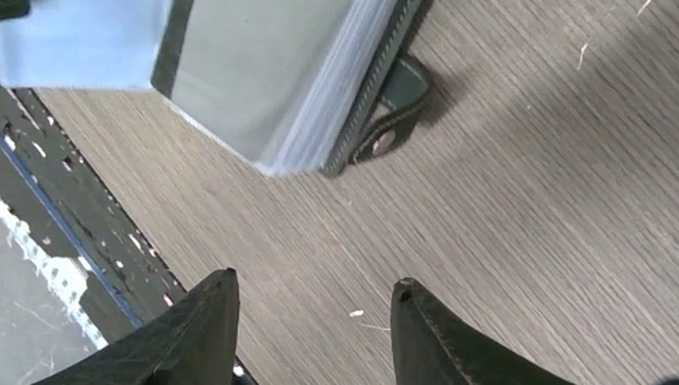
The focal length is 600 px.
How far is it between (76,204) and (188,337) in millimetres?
302

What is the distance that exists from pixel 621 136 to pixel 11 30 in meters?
0.199

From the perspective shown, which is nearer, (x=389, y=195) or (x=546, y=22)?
(x=546, y=22)

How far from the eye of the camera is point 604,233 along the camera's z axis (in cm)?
19.4

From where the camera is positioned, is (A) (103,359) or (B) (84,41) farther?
(B) (84,41)

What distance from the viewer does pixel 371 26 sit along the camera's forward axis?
19.1cm

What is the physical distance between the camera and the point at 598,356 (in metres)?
0.210

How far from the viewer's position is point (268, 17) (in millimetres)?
195

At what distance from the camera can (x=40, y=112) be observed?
35.4 cm

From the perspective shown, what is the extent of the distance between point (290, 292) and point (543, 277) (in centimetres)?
12.3

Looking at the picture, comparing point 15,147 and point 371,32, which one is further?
point 15,147

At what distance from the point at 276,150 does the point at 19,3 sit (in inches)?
3.76

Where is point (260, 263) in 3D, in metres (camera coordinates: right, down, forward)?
(-0.039, 0.035, 0.292)

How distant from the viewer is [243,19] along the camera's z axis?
0.653 feet

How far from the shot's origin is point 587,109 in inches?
7.26

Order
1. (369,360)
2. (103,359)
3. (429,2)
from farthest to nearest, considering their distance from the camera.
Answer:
(369,360) → (429,2) → (103,359)

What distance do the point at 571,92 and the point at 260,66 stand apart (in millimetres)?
101

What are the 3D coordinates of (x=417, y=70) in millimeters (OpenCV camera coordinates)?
(27, -42, 207)

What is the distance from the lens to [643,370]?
7.97 inches

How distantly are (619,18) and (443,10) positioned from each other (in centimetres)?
5.4

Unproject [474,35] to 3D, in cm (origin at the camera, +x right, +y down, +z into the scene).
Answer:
(4.4, -5.1, 19.6)

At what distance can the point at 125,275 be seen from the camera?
1.200ft

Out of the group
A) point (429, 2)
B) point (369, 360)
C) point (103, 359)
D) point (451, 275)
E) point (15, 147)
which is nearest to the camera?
point (103, 359)
